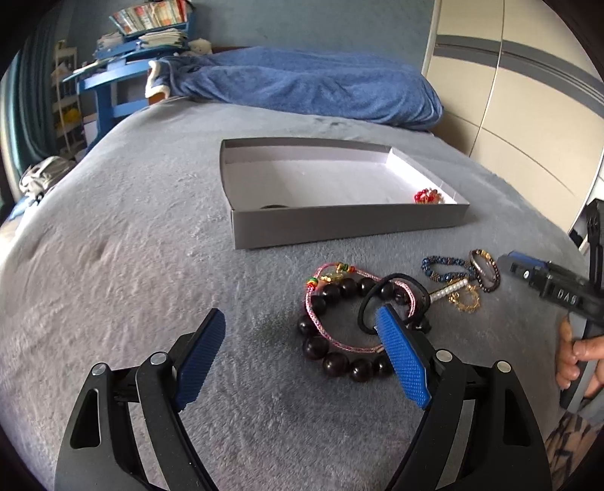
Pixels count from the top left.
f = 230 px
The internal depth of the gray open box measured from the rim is 0.035 m.
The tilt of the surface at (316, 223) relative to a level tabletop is 86°.
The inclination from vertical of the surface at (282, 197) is 89°.
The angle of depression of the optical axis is 41°.
